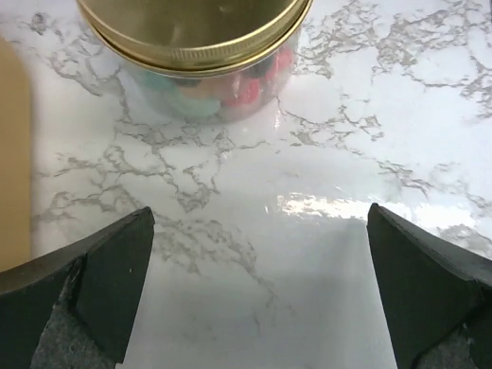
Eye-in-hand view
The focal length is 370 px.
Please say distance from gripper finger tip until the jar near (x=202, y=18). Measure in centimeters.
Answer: 7.6 cm
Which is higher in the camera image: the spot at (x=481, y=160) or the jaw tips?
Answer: the spot at (x=481, y=160)
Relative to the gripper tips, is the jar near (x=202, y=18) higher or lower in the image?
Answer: higher
